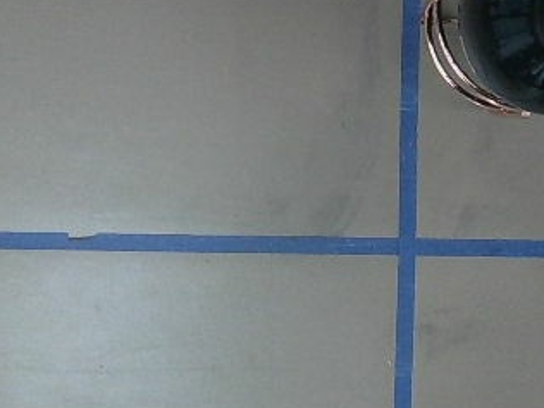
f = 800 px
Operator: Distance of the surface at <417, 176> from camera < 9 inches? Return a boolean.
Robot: false
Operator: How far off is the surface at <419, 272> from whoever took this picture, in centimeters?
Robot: Approximately 44.3 centimeters.
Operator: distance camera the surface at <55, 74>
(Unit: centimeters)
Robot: About 45.7 centimeters from the camera.
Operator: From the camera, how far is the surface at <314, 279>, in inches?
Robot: That's 17.8 inches.
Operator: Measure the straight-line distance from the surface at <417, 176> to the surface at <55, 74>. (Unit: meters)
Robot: roughly 0.206 meters
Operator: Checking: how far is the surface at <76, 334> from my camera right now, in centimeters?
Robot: Its depth is about 47.4 centimeters.
